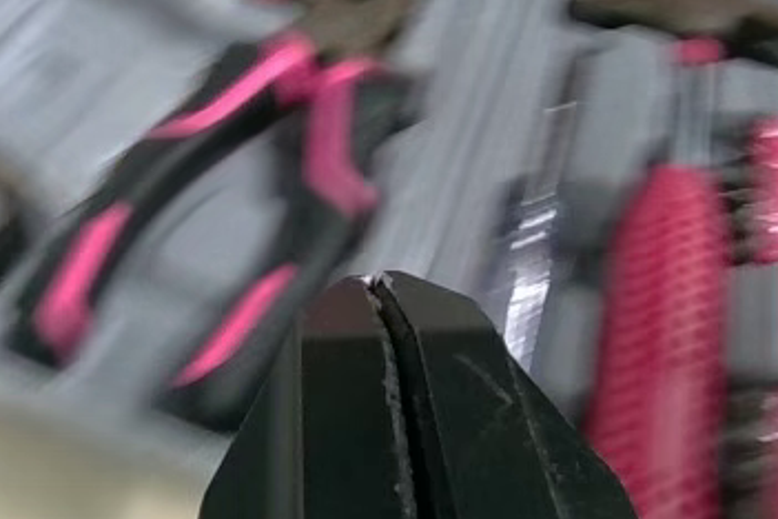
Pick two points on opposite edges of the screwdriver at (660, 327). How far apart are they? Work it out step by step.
True span: about 2.3 cm
Edges: (603, 327), (722, 329)
Span in pixels = sqrt((722 - 603)^2 + (329 - 327)^2) = 119 px
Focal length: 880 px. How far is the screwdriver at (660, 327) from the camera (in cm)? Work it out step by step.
Distance = focal length * true span / span in pixels = 880 * 2.3 / 119 = 17.0 cm
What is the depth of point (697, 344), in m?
0.164
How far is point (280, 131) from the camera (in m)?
0.201
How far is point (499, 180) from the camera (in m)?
0.190
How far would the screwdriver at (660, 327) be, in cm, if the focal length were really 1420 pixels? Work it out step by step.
Distance = focal length * true span / span in pixels = 1420 * 2.3 / 119 = 27.4 cm
